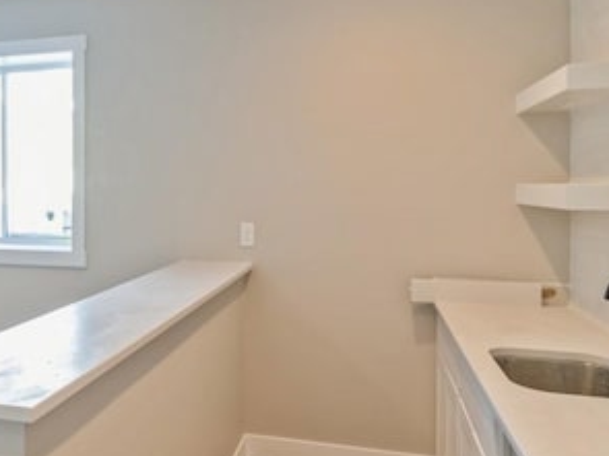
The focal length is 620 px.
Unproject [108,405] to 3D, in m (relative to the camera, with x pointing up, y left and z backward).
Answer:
(-0.45, 0.50, -1.53)

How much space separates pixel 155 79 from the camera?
3.29 metres

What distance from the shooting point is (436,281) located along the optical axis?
3.13 meters

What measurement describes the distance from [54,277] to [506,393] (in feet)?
8.42

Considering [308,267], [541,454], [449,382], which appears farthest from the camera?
[308,267]

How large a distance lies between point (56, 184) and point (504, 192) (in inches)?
96.2

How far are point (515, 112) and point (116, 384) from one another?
2323mm

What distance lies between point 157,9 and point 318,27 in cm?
88

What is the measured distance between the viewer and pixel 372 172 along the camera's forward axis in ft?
10.6

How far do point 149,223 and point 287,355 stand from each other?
1.02m

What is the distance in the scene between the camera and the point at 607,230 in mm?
2730

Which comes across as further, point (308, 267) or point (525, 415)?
point (308, 267)

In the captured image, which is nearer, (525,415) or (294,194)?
(525,415)

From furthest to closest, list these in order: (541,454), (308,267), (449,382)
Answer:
(308,267), (449,382), (541,454)

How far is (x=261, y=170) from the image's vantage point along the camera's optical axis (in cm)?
327

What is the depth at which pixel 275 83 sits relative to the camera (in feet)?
10.6

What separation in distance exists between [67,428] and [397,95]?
240 cm

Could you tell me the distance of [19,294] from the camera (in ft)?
11.4

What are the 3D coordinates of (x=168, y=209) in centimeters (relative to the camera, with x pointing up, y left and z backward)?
(10, 76, -333)

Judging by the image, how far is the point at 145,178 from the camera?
333cm

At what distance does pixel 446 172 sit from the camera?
321 cm

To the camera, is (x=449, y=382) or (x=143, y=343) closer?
(x=143, y=343)

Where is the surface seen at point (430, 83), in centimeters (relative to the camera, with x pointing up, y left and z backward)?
(71, -58, -319)
